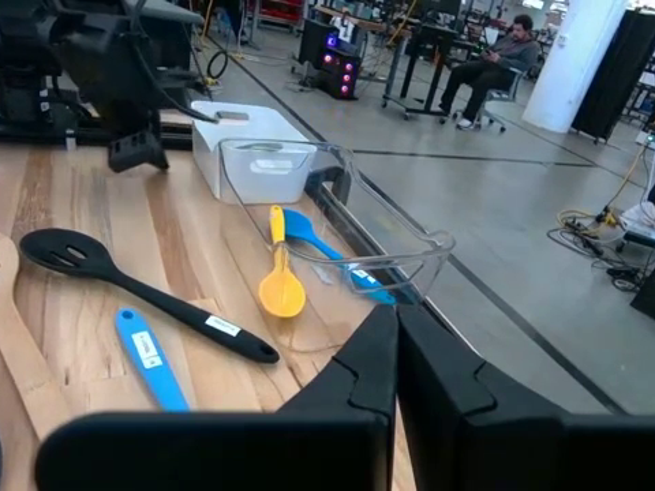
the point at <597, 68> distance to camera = 523.4 cm
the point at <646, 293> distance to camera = 238.6 cm
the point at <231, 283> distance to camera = 45.9 cm
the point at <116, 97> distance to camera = 50.2 cm
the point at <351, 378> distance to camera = 6.7 cm
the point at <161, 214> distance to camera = 54.4 cm
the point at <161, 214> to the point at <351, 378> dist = 52.1 cm
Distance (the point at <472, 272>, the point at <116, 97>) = 216.4 cm
